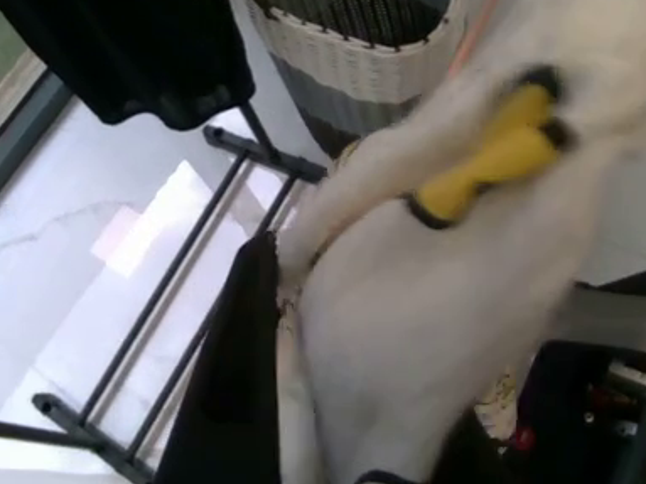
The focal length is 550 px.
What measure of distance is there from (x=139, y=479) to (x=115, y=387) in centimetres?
21.7

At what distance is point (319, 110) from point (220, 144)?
359mm

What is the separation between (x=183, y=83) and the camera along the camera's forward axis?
0.94 m

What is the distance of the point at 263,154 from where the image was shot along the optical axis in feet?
4.28

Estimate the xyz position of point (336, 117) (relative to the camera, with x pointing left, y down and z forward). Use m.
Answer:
(-0.021, -0.235, 1.066)

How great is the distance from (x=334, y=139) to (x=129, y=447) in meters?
0.76

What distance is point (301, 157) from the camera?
1293 millimetres

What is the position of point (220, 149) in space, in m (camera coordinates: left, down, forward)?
(0.254, -0.226, 1.339)

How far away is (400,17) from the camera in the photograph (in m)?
1.05

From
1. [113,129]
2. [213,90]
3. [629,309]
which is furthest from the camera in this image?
[113,129]

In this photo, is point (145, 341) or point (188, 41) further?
point (145, 341)

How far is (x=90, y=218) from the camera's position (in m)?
1.33

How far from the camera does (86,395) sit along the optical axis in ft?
3.74

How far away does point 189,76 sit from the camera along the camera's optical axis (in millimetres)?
934

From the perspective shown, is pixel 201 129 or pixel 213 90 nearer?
pixel 213 90

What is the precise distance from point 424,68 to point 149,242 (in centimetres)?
73.8

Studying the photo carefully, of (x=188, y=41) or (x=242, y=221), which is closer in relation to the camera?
(x=188, y=41)

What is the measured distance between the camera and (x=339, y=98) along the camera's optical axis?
982 mm

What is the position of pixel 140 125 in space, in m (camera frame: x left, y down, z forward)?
(0.475, -0.303, 1.402)

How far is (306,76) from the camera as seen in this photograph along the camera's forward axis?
3.240ft

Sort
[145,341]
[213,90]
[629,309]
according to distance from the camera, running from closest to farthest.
[629,309] < [213,90] < [145,341]

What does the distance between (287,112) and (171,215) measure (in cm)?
37.9

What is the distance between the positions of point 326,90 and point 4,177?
0.97m
